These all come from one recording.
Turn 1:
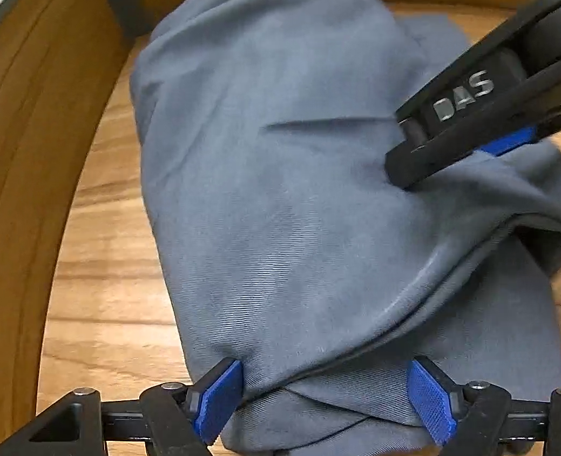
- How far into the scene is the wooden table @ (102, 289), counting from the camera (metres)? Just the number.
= 0.221
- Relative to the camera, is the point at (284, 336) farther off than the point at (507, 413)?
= yes
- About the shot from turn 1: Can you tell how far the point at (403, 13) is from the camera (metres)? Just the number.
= 0.284
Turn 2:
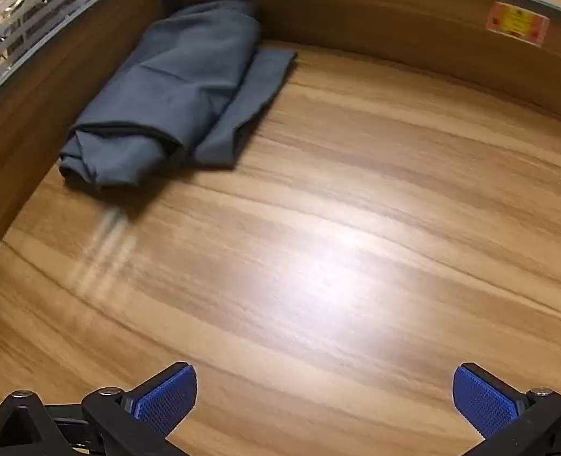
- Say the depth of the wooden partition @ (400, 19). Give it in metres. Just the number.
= 0.443
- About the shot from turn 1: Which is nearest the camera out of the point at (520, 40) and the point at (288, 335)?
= point at (520, 40)
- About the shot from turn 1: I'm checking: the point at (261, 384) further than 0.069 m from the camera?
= yes
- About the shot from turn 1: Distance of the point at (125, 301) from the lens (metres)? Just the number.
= 0.214
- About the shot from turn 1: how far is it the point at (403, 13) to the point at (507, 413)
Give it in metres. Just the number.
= 0.306
